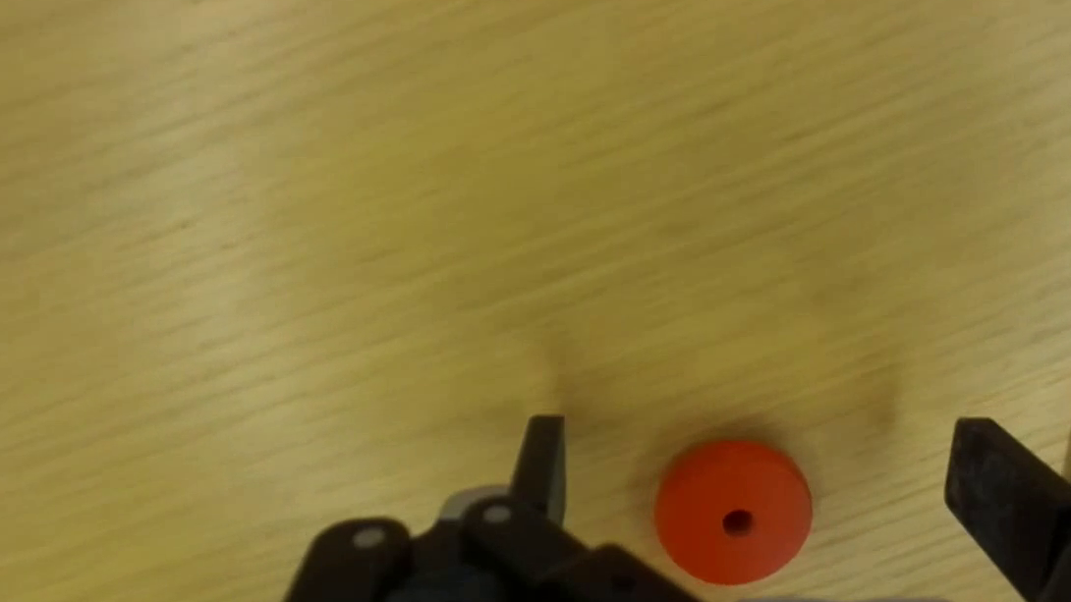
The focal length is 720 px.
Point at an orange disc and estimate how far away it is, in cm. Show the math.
Location: (732, 499)
Opposite edges: (655, 512), (811, 512)
Size in pixels = 811 - 655 = 156 px
Real size ≈ 3.7 cm
Distance = focal length * real size / size in pixels = 720 * 3.7 / 156 = 17.1 cm
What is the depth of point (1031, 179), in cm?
15.9
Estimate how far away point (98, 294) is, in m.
0.156
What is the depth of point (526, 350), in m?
0.165
